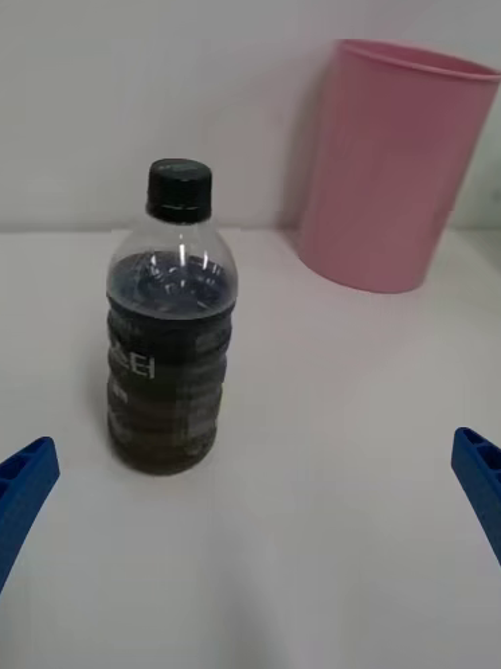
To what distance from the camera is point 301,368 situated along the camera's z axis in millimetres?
431

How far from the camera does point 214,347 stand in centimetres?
28.0

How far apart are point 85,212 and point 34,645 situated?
432 mm

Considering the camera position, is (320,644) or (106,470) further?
(106,470)

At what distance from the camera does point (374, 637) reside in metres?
0.26

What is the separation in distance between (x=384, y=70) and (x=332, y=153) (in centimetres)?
9.5

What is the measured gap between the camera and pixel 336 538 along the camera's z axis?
0.30 m

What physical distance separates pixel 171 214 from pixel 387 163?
0.30 m

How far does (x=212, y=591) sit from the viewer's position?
26.9cm

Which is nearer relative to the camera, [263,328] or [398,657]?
[398,657]

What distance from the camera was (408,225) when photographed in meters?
0.51

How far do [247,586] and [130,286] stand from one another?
0.16 m

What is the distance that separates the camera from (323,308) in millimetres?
519

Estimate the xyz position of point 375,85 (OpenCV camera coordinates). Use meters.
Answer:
(0.109, -0.218, 0.445)

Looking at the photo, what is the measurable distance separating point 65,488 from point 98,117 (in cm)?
36.8

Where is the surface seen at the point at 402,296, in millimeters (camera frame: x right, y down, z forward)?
(163, -42, 563)

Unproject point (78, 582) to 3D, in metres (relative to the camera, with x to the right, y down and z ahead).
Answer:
(-0.083, 0.120, 0.264)

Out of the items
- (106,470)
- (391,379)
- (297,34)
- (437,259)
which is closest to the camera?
(106,470)

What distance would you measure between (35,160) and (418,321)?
1.362 feet

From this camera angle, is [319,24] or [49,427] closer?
[49,427]

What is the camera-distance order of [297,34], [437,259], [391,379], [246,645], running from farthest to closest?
1. [437,259]
2. [297,34]
3. [391,379]
4. [246,645]

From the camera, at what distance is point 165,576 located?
27.2 cm

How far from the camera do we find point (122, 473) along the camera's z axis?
1.052 feet
